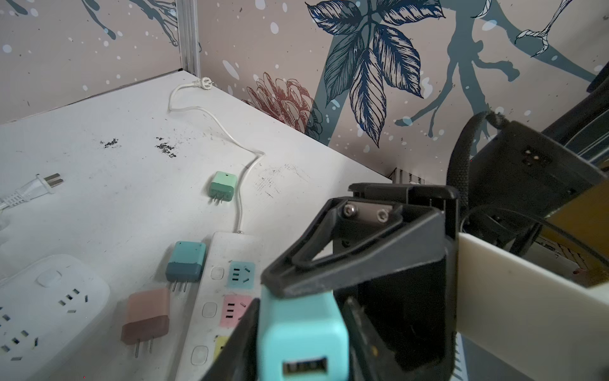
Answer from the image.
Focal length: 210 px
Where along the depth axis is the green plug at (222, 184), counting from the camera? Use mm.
387 mm

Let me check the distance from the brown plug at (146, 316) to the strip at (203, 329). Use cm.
6.4 cm

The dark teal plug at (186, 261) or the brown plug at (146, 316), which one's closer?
the brown plug

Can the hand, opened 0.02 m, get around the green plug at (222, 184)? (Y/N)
N

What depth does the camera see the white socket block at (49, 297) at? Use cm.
22.3 cm

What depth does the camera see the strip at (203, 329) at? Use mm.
243 mm

